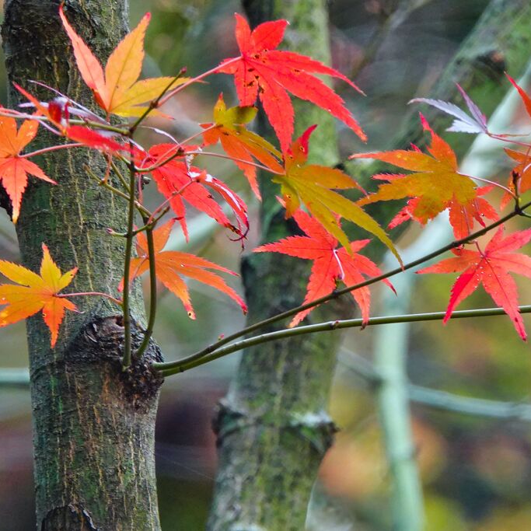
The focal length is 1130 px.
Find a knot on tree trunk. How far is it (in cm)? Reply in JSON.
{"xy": [110, 360], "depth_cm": 51.0}
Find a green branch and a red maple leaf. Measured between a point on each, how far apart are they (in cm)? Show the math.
Green branch: at (339, 292), depth: about 50.3 cm
Red maple leaf: at (281, 78), depth: about 52.1 cm
Offset across the image: about 10.2 cm
Depth offset = 52.1 - 50.3 = 1.8 cm
Distance = sqrt(offset across the image^2 + depth offset^2) = sqrt(10.2^2 + 1.8^2) = 10.4 cm
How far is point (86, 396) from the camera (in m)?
0.504
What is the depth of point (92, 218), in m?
0.531
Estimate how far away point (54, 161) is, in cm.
53.2
